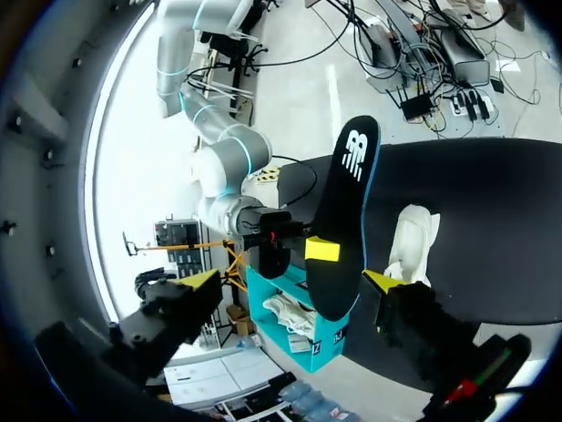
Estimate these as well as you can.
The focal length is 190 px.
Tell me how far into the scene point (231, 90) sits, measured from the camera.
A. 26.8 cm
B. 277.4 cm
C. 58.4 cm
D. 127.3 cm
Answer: B.
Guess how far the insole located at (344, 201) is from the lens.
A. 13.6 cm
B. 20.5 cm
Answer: B.
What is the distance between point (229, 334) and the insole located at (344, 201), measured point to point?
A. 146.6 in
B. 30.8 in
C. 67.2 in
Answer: A.
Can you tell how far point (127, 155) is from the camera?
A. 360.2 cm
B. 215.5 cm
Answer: B.
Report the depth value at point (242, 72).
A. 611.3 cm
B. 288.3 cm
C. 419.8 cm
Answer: B.
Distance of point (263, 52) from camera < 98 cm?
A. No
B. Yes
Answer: A.
